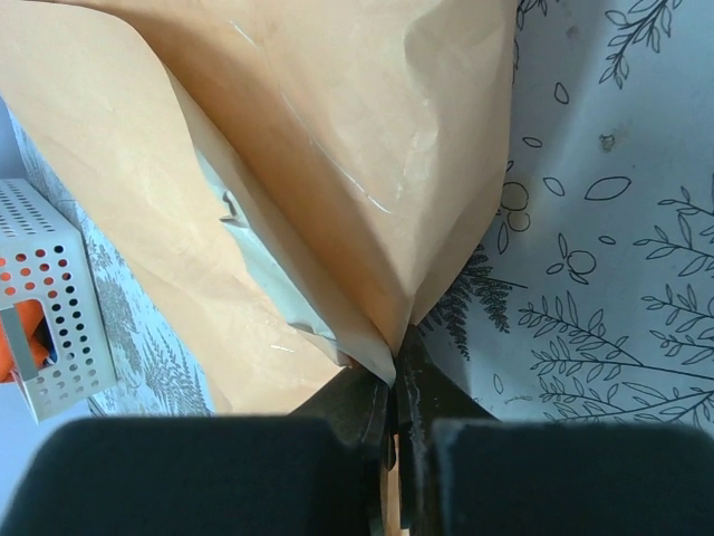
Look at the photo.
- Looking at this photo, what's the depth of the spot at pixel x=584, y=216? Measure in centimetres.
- 11.0 centimetres.
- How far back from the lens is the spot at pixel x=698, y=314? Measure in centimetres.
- 9.6 centimetres.
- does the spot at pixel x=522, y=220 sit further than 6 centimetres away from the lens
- Yes.
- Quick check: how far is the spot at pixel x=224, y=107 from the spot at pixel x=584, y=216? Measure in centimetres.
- 9.8 centimetres.
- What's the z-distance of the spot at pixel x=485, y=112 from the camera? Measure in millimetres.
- 99 millimetres.
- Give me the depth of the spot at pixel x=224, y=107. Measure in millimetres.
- 135 millimetres.
